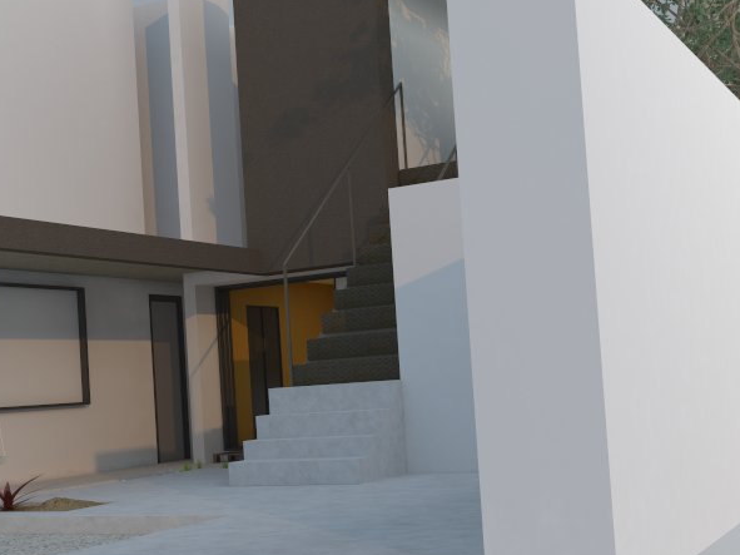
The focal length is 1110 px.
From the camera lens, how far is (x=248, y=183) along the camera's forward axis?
12090 millimetres

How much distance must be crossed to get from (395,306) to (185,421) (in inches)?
202

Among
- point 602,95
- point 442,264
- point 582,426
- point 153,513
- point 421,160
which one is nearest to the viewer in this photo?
point 582,426

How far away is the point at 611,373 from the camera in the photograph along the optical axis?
3831mm

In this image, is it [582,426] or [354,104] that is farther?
[354,104]

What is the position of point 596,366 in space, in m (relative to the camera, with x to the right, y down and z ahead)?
(0.78, 0.30, 3.75)

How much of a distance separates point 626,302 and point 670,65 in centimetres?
150

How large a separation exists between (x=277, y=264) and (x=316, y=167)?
3.67 ft

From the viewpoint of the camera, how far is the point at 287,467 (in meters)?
8.22

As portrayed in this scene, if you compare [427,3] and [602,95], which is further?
[427,3]

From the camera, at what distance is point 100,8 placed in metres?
13.1

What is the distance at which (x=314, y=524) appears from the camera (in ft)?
18.8

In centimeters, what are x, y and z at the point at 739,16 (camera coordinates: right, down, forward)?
(330, -232, 989)

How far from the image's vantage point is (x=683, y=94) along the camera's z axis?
17.1 ft

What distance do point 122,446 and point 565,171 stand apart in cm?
972

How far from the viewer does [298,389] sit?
351 inches

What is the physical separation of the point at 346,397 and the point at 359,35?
443cm

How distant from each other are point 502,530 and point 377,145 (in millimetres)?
7780

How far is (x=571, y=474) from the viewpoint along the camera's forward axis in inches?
148

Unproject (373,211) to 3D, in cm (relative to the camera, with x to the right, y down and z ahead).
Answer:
(4, -67, 1131)

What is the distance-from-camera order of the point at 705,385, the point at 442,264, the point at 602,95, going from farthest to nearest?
the point at 442,264 > the point at 705,385 > the point at 602,95

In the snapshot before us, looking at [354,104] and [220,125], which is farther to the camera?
[220,125]

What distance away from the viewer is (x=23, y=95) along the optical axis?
11.9m
